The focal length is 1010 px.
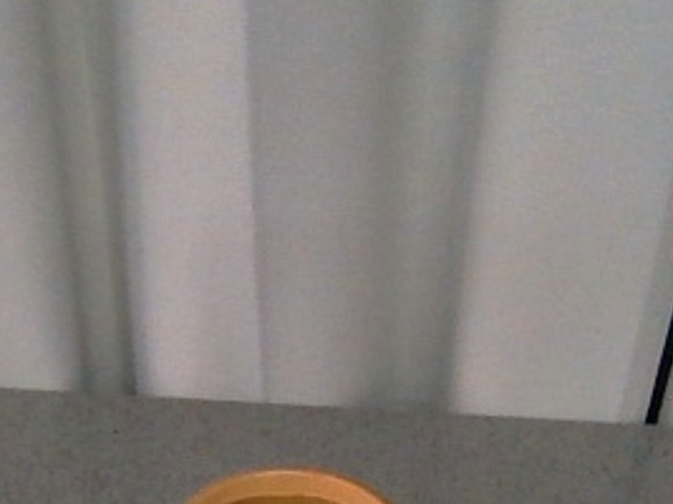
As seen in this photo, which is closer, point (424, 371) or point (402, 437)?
point (402, 437)

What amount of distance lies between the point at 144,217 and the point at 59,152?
6.1 cm

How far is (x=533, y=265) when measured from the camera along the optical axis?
57.2 centimetres

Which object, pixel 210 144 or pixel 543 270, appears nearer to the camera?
pixel 210 144

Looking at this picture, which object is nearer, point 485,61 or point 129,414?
point 485,61

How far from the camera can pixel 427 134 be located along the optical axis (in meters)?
0.57

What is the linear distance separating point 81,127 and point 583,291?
0.982 ft

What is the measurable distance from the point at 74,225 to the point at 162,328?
0.267 feet

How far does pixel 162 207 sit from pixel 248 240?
0.171 feet

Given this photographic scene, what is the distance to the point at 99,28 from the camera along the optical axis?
1.813ft

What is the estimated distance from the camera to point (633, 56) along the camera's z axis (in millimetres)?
513

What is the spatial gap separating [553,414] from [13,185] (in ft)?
1.14

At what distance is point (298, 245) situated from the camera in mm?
567

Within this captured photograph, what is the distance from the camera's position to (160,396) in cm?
61.8

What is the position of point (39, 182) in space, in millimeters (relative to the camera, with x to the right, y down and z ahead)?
(-168, -39, 562)

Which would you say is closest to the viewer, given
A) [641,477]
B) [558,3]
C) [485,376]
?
[558,3]

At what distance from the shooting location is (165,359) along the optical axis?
615 mm

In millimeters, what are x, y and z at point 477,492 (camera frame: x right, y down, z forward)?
(77, 133, 549)

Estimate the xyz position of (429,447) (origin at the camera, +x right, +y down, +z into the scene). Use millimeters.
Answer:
(54, 115, 586)

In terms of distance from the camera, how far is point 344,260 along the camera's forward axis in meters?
0.58

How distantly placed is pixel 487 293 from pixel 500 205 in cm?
5.6

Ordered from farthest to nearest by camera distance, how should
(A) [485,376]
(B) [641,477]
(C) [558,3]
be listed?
1. (A) [485,376]
2. (B) [641,477]
3. (C) [558,3]

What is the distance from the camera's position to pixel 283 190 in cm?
54.8
